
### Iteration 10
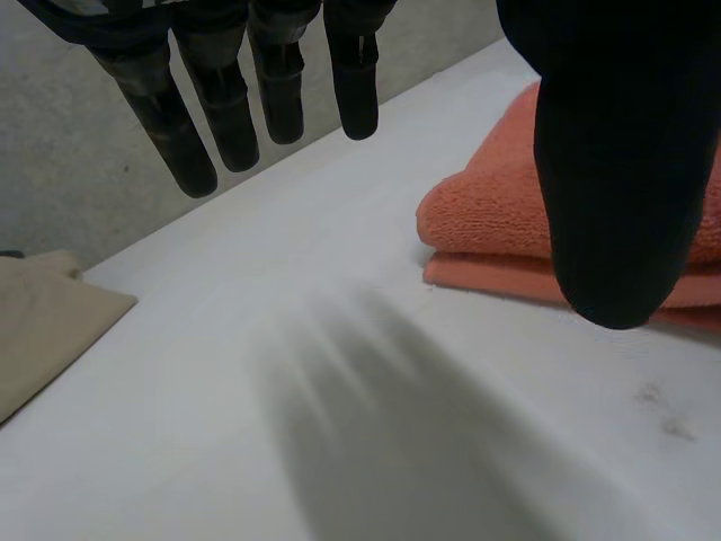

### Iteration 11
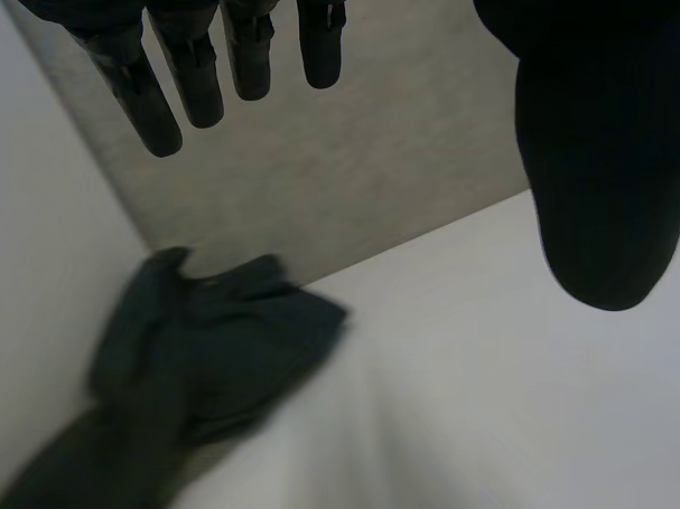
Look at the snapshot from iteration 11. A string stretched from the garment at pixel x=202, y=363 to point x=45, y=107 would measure 16.7 in.
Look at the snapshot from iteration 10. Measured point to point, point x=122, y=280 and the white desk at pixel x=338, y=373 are 16.4 in apart.
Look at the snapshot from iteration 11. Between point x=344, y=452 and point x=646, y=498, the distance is 7.0 in.
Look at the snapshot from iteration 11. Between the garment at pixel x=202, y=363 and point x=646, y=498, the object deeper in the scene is the garment at pixel x=202, y=363.
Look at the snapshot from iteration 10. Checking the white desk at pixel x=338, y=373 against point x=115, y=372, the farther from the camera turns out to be point x=115, y=372.
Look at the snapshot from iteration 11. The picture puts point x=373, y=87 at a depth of 24.4 in.
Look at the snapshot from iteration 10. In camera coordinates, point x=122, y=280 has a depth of 21.4 in.
